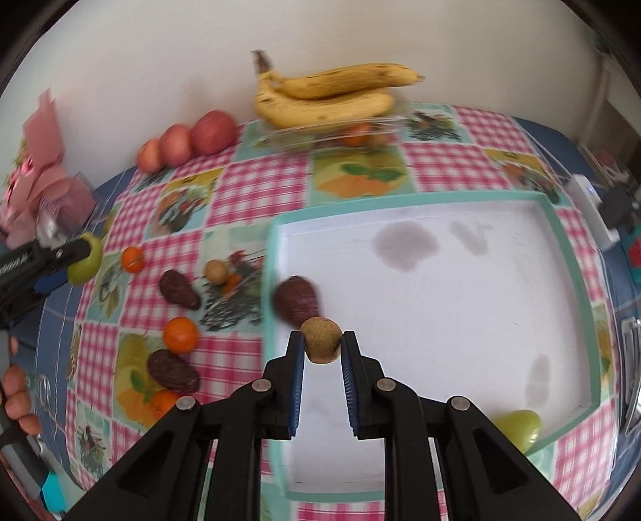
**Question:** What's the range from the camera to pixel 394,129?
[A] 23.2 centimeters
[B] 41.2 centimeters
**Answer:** A

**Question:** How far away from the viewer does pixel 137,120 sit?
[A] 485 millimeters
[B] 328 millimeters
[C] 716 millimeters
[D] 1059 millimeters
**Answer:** B

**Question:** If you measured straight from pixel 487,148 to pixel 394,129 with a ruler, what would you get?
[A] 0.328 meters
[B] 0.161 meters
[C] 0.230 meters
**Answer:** B

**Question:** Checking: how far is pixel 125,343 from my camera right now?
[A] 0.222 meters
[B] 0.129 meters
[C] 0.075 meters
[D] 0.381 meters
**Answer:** A

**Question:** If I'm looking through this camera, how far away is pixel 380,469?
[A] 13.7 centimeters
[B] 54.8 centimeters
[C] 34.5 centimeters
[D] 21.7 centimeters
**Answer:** A

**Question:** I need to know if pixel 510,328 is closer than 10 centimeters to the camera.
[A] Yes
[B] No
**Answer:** B

